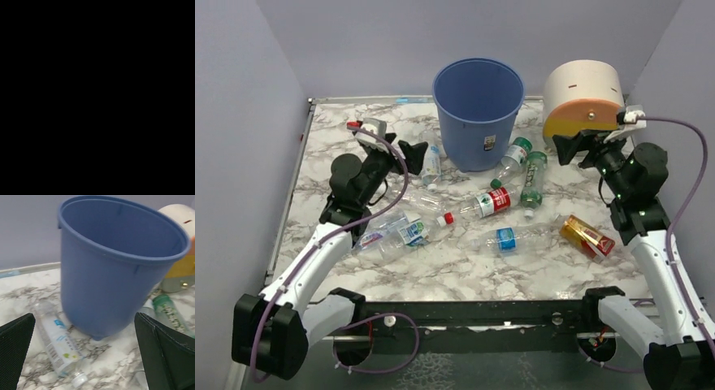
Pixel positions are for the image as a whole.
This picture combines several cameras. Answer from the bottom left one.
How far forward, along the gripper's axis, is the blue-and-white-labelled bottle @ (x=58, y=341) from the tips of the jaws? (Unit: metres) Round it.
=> Something like 0.08 m.
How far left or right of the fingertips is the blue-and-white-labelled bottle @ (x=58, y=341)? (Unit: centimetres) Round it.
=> Best guess: 6 cm left.
